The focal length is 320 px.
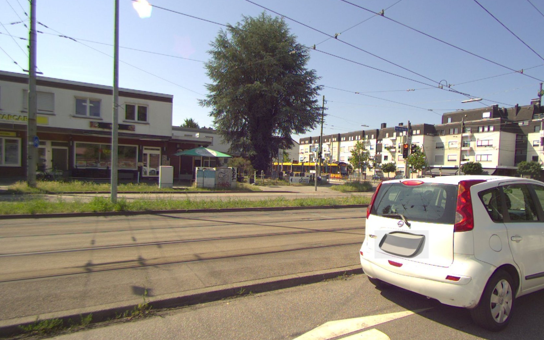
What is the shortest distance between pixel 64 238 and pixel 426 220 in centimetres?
641

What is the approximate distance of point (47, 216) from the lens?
28.2 feet

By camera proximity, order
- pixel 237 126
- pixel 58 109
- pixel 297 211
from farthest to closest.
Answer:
pixel 237 126 → pixel 58 109 → pixel 297 211

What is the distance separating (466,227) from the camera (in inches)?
124

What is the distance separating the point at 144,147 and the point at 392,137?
6099cm

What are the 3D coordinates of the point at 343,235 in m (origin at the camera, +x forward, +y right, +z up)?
(7.52, 1.69, -1.48)

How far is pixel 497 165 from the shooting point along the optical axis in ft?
199

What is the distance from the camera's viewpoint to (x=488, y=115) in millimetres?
64341

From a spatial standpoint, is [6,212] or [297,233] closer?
[297,233]

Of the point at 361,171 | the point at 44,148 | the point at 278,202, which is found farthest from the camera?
the point at 361,171

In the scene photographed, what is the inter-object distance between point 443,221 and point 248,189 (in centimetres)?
2024

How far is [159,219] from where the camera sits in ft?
29.7

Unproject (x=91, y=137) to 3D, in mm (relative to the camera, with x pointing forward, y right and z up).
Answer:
(26342, -14258, 2483)

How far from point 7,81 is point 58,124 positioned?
373 centimetres

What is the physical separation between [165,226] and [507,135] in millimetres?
73376

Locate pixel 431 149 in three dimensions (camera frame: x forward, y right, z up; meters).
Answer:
(72.23, 36.19, 4.34)

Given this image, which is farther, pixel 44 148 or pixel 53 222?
pixel 44 148

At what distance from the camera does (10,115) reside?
2231 cm

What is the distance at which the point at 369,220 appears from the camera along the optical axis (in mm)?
4026

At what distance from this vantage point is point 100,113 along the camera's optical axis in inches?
978

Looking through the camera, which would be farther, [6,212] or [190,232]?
[6,212]

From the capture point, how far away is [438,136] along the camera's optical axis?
7067 centimetres

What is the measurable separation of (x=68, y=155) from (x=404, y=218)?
91.7 feet
